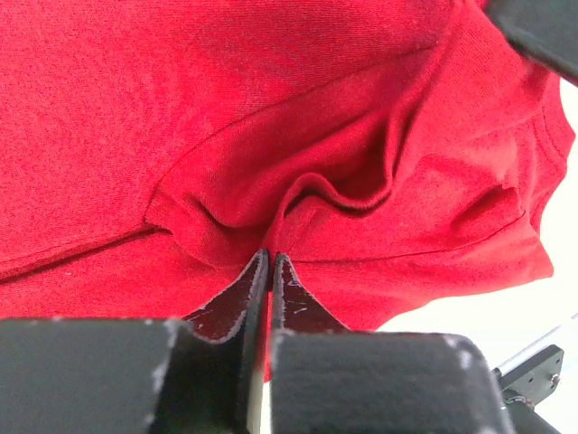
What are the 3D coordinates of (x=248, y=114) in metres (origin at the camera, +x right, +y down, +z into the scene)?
(-0.016, -0.042, 0.143)

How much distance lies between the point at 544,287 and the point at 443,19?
0.882ft

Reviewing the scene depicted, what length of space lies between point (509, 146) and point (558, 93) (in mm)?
59

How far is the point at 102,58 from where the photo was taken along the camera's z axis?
0.12 meters

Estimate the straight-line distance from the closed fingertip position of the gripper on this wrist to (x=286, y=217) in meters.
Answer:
0.02

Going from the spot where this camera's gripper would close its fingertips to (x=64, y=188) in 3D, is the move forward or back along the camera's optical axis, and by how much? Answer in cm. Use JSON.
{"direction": "back", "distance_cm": 1.8}

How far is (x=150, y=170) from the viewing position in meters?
0.14

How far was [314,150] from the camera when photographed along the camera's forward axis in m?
0.16

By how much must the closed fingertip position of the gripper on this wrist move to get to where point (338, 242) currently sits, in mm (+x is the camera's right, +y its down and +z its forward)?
(33, -5, 39)

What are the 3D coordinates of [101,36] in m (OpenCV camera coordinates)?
(-0.062, -0.061, 0.116)

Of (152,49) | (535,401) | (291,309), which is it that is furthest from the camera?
(535,401)

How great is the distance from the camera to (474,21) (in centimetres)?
12.7

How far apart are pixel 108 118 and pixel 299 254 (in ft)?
0.34

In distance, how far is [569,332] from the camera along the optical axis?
0.37m

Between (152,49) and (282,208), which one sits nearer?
(152,49)

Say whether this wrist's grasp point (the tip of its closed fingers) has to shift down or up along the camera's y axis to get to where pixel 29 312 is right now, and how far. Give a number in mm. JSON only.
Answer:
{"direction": "down", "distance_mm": 19}

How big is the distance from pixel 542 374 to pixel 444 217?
272 millimetres

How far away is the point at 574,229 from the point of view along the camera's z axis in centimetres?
30.2

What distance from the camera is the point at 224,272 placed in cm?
16.3

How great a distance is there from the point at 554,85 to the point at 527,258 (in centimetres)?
11.3

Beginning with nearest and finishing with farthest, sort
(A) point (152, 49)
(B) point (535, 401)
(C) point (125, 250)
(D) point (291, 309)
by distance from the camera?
1. (D) point (291, 309)
2. (A) point (152, 49)
3. (C) point (125, 250)
4. (B) point (535, 401)

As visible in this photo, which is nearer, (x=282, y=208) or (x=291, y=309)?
(x=291, y=309)

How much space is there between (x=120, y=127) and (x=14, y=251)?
0.197 ft

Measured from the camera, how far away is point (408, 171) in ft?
0.58

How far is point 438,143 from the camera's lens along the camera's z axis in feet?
0.56

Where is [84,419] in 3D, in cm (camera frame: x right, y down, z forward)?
(-1.7, 1.7, 2.9)

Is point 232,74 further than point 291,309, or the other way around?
point 232,74
